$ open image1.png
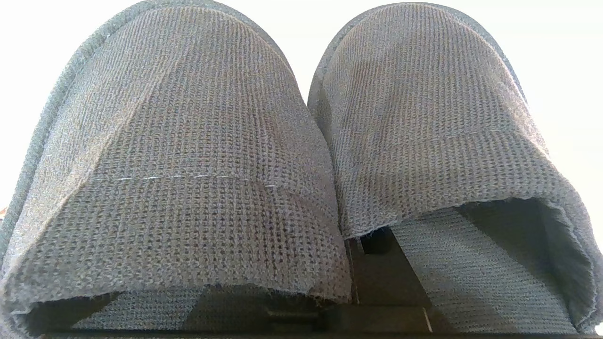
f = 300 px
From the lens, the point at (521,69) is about 44.9 centimeters away.
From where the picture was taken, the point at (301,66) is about 44.9 centimeters away.
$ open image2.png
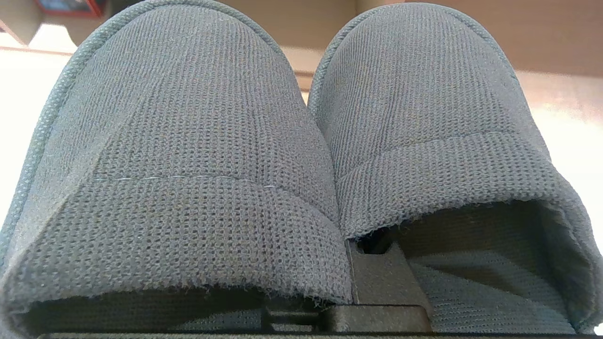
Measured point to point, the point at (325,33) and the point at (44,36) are 66.4 centimeters apart.
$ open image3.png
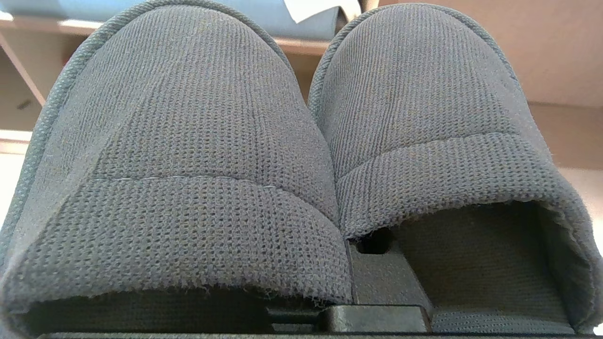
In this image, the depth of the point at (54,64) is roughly 77.7 centimeters.
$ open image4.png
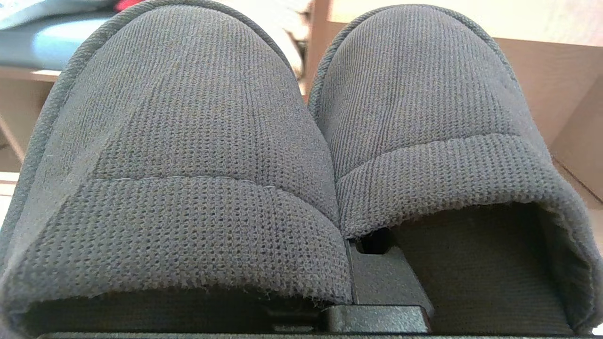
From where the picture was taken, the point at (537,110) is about 131.6 centimeters away.
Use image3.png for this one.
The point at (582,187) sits 99.4 centimeters from the camera.
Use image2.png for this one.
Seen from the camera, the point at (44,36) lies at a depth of 70.8 centimeters.
